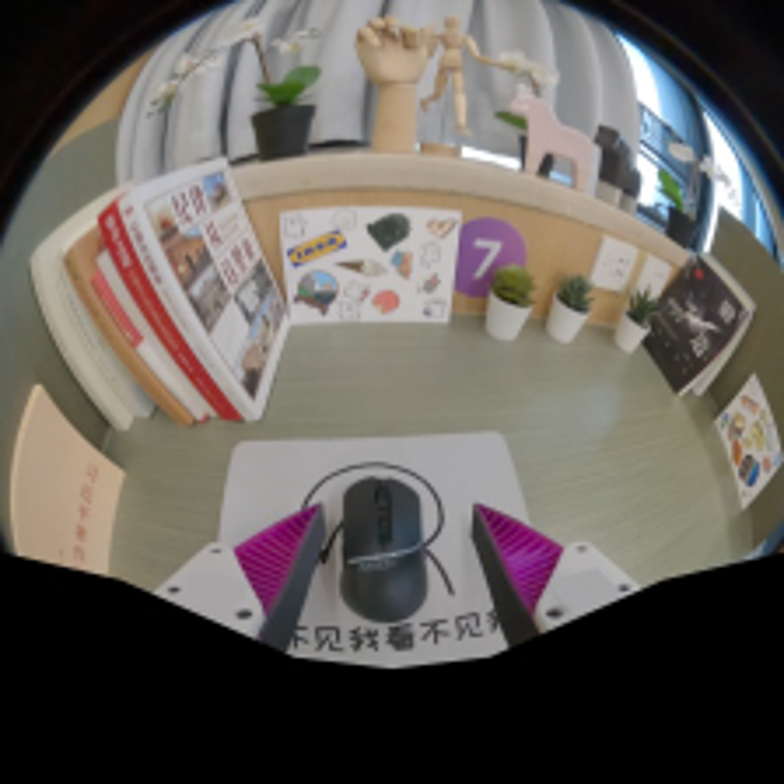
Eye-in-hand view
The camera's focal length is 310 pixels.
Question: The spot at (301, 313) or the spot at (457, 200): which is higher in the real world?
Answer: spot at (457, 200)

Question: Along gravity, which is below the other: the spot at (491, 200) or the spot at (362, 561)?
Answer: spot at (362, 561)

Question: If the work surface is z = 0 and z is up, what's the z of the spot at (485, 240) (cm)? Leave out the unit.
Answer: 11.3

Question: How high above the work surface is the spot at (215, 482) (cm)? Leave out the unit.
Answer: 0.0

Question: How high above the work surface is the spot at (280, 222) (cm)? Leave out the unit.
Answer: 13.6

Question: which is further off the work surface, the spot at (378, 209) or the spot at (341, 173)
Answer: spot at (341, 173)

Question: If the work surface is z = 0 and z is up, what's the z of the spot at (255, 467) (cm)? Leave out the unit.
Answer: 0.0

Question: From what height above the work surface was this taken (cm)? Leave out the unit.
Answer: 23.9

